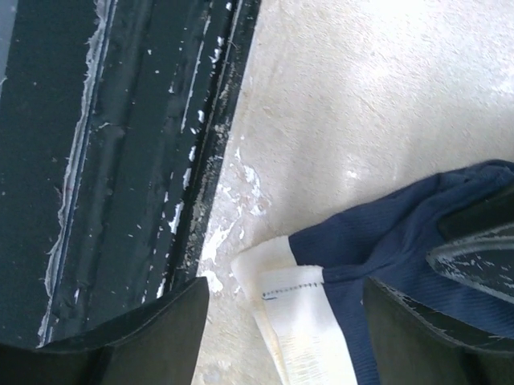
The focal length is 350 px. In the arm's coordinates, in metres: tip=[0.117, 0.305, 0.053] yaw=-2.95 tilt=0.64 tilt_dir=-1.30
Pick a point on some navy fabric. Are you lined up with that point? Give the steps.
Navy fabric: pixel (374, 241)
Where the gripper would land, going straight down: (289, 255)
Offset right in the image ≈ 0.045 m
Offset up in the image ≈ 0.010 m
Image right, in the arm's axes = (cos(yaw), sin(yaw)) = (cos(-2.95), sin(-2.95)) = (-0.982, -0.190)
Image up, in the arm's axes = (-sin(yaw), cos(yaw)) = (0.190, -0.982)
Move = offset right × image right + offset up × image up = 0.045 × (-0.982, -0.190) + 0.010 × (0.190, -0.982) = (-0.042, -0.018) m
New position = tip + move = (0.117, 0.305) + (-0.042, -0.018) = (0.075, 0.287) m
Length of the move = √((-0.042)² + (-0.018)²) = 0.046 m
Lined up (within 0.02 m)? 0.046 ≥ 0.02, so no
